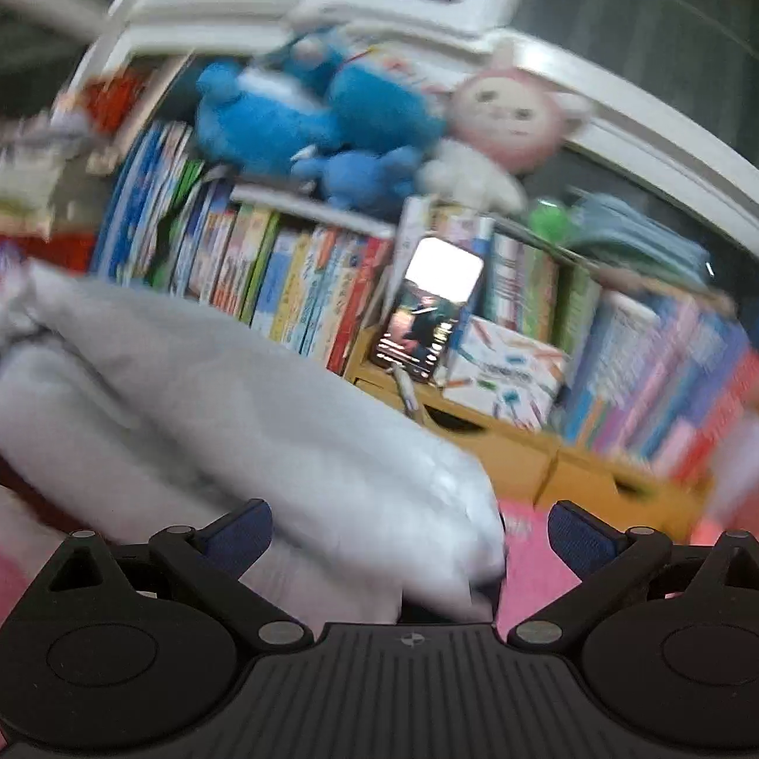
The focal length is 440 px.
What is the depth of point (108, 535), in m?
0.153
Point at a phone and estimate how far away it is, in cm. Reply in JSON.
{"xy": [443, 273], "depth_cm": 47.9}
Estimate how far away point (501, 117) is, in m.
0.457
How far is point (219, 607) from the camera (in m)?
0.060
